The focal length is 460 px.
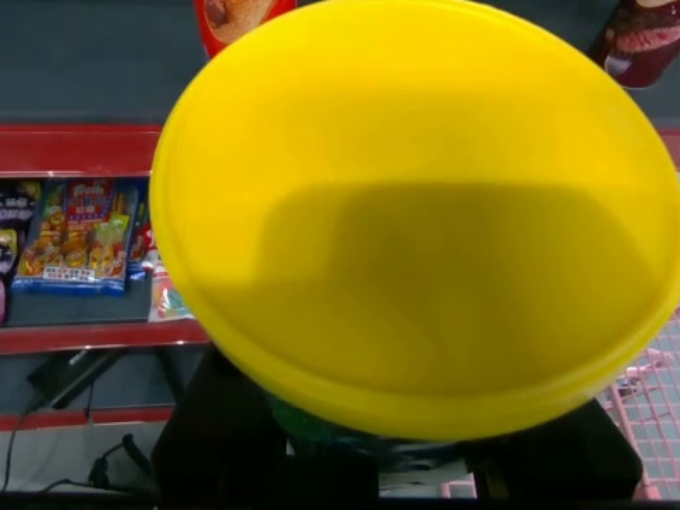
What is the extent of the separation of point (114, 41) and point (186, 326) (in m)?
0.435

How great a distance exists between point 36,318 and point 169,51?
0.510 metres

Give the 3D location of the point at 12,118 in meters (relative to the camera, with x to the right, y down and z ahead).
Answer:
(-0.240, -0.100, 0.329)

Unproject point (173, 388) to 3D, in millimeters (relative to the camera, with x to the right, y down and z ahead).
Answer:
(-379, 306, 1034)

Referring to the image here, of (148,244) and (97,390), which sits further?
(97,390)

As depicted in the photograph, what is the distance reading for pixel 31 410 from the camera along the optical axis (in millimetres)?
978

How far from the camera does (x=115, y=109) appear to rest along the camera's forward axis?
0.338m

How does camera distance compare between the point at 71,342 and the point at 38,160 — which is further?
the point at 71,342

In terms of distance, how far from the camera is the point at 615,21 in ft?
1.286

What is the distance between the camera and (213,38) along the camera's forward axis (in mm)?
285

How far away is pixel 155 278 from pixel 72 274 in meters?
0.118

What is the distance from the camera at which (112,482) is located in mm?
1027

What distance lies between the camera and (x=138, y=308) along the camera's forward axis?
696mm

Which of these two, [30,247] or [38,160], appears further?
[30,247]

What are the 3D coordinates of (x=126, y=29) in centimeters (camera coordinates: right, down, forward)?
(-18.2, -19.3, 38.7)

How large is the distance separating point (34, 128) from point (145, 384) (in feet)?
2.725

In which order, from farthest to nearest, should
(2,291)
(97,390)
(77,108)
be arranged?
(97,390) → (2,291) → (77,108)

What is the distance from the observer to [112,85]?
0.351 meters

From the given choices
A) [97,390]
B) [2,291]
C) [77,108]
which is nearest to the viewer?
[77,108]

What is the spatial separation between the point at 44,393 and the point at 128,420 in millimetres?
183

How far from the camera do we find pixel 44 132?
33.1 cm

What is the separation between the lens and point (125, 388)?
1025 mm

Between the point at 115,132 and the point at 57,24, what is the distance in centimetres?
13.8
